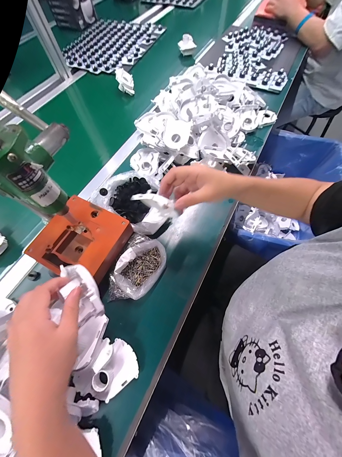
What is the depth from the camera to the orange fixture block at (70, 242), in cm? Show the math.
Opposite edges: (101, 207), (56, 274)
Physical size parallel to the image plane ≈ 17.1 cm
Apparent size = sqrt((101 - 56)^2 + (274 - 207)^2) = 81 px
Focal length ≈ 170 px
Depth = focal length * physical size / apparent size = 170 * 17.1 / 81 = 35.9 cm
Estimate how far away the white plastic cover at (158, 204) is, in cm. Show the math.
Opposite edges: (133, 195), (179, 215)
Physical size parallel to the image plane ≈ 8.1 cm
Apparent size = sqrt((179 - 133)^2 + (215 - 195)^2) = 50 px
Depth = focal length * physical size / apparent size = 170 * 8.1 / 50 = 27.5 cm
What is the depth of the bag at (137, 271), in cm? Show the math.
Opposite edges: (147, 237), (110, 301)
Physical size parallel to the image plane ≈ 15.5 cm
Apparent size = sqrt((147 - 110)^2 + (301 - 237)^2) = 74 px
Depth = focal length * physical size / apparent size = 170 * 15.5 / 74 = 35.6 cm
